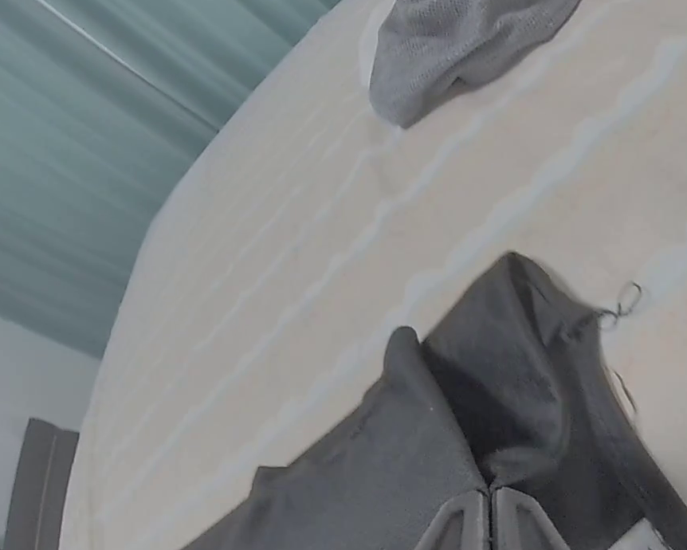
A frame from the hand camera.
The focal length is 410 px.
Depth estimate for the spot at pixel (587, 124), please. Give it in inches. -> ~6.5 inches.
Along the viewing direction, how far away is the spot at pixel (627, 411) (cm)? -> ~10.2 centimetres.
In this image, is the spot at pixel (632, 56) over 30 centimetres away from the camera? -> No.
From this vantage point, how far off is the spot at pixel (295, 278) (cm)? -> ~32.3 centimetres.
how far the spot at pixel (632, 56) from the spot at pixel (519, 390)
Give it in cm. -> ~18.1 centimetres.
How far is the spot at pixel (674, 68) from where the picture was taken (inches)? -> ~5.4 inches.
